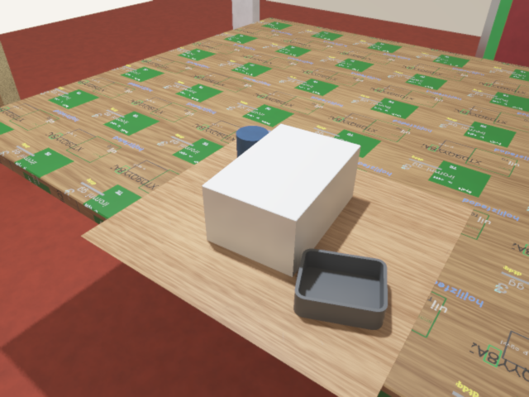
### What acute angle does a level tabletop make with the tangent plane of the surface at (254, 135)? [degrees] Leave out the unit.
0

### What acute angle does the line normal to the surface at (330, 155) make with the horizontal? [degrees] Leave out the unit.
90

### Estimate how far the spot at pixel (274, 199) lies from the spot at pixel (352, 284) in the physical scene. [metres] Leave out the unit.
0.150

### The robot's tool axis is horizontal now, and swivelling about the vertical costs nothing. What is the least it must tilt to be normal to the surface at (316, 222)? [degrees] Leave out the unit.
0

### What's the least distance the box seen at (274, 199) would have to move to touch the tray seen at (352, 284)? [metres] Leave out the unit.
0.004

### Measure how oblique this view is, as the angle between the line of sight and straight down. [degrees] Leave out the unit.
54

